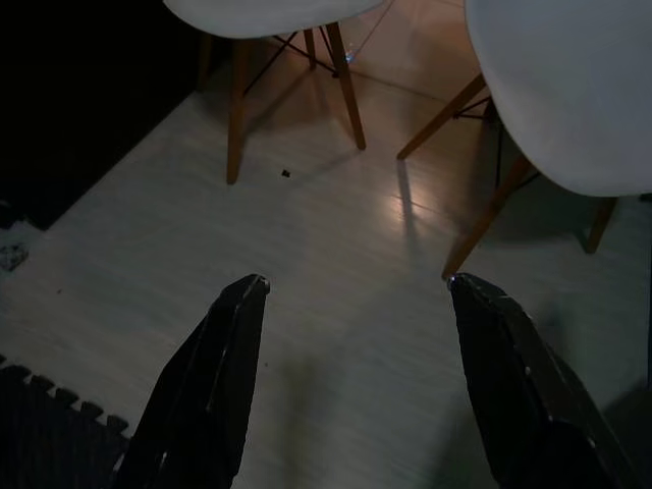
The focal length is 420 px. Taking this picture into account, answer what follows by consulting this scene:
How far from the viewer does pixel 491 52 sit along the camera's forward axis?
0.601 m

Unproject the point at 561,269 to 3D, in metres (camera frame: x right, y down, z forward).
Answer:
(0.520, 0.060, 0.921)

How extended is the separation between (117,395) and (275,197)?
523 millimetres

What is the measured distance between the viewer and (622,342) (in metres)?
0.856

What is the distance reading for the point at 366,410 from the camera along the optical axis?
2.643 ft

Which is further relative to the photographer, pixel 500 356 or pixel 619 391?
pixel 619 391

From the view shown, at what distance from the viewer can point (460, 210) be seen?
3.252 feet

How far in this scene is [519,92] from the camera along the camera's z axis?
23.12 inches

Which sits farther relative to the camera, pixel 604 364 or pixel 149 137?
pixel 149 137

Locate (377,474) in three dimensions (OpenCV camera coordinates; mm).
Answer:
(90, 431, 767)

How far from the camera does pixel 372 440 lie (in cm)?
78.8

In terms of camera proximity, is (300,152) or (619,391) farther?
(300,152)

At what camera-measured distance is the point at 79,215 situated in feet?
3.063

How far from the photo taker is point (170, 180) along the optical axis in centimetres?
98.3

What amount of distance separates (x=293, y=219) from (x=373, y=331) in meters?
0.308

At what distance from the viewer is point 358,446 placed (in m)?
0.782

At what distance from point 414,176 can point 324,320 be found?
1.416ft

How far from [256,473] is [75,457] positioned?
0.318m

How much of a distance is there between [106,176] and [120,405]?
523 mm

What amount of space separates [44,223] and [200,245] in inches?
13.52

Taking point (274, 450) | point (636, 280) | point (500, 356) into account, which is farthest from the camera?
point (636, 280)

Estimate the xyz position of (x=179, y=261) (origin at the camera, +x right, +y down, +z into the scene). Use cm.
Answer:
(-32.0, 4.0, 89.2)

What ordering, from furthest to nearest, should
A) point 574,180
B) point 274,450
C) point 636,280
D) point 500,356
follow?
1. point 636,280
2. point 274,450
3. point 574,180
4. point 500,356
